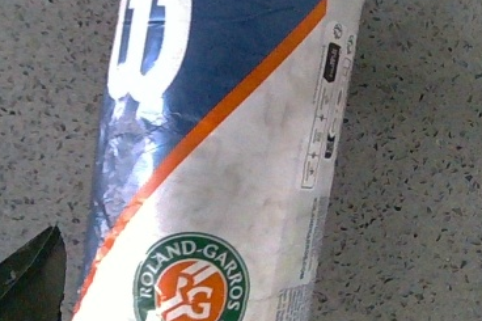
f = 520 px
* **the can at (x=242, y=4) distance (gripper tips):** 5.7 centimetres
